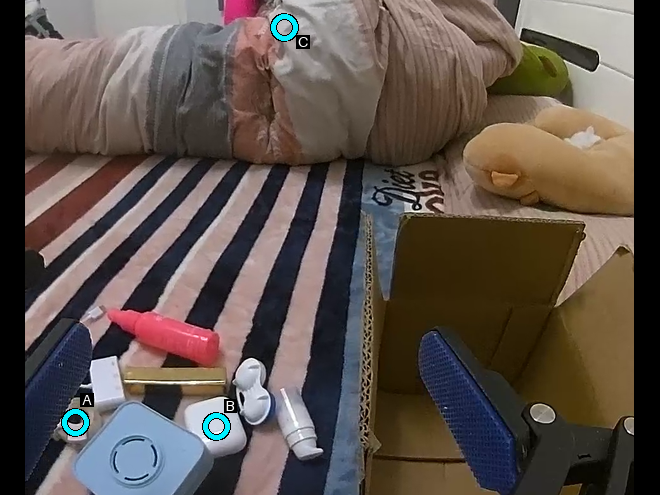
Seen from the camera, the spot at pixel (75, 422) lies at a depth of 25.2 cm.
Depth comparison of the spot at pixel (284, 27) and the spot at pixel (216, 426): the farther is the spot at pixel (284, 27).
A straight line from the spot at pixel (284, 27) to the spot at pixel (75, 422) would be 60.4 cm long.
